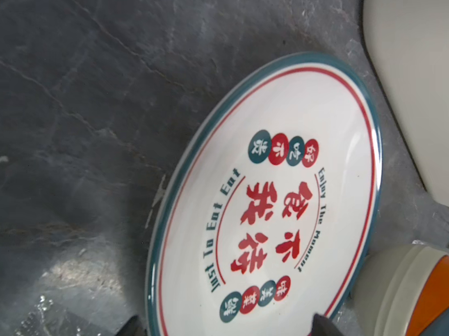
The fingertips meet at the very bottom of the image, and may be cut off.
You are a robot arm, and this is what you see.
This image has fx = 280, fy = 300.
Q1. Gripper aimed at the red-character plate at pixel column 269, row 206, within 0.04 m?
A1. yes

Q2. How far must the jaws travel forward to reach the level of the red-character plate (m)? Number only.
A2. 0.086

